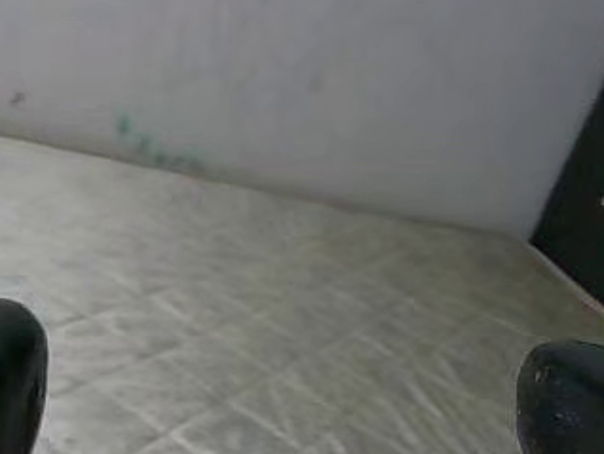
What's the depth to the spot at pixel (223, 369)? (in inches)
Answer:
32.3 in, roughly.
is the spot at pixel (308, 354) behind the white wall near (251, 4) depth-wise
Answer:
No.
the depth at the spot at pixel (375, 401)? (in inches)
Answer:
The depth is 33.9 in.
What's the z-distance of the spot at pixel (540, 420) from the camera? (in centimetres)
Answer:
Close to 9.8 cm.
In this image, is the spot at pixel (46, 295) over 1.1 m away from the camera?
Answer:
No.
